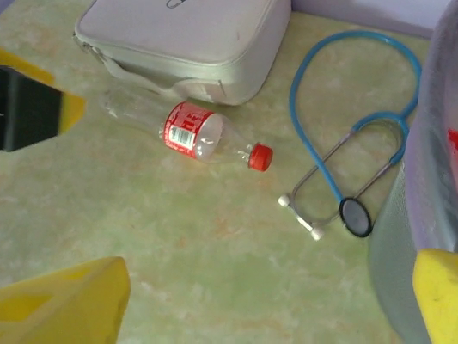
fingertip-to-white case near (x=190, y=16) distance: 39.9 centimeters
